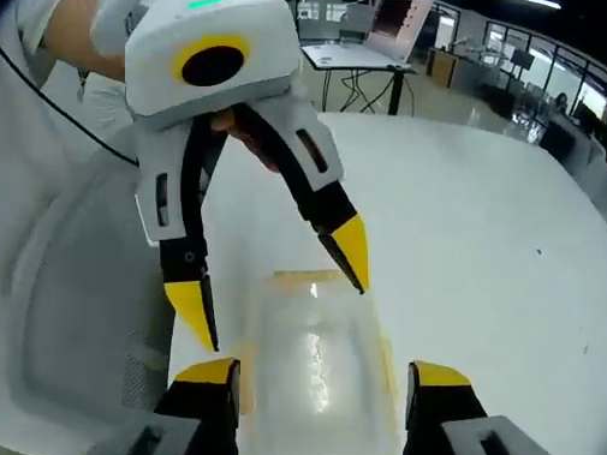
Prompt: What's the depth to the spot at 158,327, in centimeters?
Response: 25.9 cm

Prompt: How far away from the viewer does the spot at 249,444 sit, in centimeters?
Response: 17.0 cm

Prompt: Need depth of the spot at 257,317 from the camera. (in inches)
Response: 10.4 in

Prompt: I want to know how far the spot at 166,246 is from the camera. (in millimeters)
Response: 119 mm

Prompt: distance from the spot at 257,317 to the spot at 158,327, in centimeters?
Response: 13.2 cm

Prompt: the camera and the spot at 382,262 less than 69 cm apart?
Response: yep

